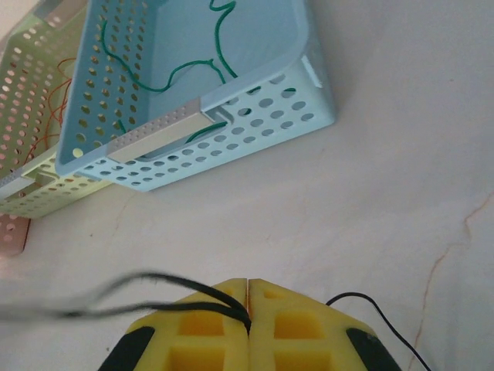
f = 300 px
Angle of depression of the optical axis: 53 deg
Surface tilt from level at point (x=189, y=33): 1 deg
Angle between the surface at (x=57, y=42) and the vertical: 5 deg
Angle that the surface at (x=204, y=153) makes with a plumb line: 5 deg
